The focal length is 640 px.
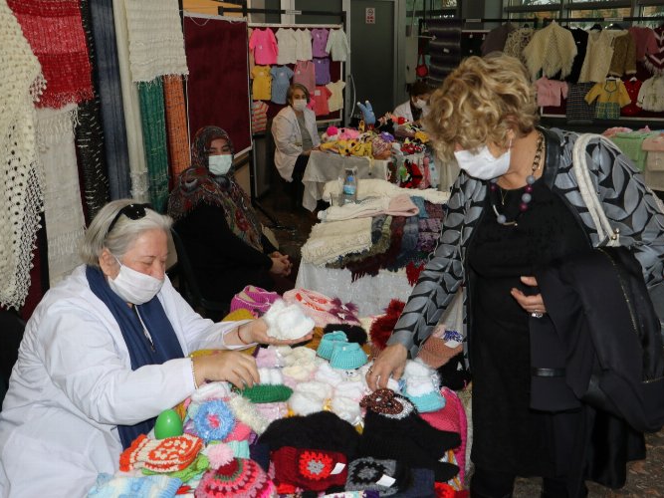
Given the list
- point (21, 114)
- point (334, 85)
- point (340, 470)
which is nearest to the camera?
point (340, 470)

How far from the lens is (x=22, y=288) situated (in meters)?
2.61

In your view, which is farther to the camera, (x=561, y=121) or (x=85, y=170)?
(x=561, y=121)

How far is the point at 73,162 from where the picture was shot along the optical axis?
3103 millimetres

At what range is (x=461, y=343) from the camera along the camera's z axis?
2.34 m

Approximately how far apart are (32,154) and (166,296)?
83 centimetres

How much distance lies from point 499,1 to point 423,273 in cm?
1150

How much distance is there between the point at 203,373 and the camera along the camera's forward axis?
1736 mm

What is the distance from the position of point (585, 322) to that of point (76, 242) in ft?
8.02

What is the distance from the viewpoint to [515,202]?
179 centimetres

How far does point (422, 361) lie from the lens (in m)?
2.14

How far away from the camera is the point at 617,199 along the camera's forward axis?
1.64 meters

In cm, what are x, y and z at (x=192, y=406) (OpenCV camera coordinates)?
(-39, 44, 177)

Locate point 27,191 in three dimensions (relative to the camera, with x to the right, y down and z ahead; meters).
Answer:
(-1.23, -0.23, 2.57)

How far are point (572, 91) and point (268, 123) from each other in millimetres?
4602

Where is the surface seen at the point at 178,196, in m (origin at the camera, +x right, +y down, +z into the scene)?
(-0.89, -0.30, 3.70)

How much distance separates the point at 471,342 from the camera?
2.02m

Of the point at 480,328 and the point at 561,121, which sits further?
the point at 561,121

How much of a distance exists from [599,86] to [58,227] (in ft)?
27.0

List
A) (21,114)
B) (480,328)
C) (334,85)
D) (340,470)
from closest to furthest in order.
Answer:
(340,470), (480,328), (21,114), (334,85)

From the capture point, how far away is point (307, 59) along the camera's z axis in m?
8.58

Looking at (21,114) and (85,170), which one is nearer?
(21,114)

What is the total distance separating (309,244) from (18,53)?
1.82m
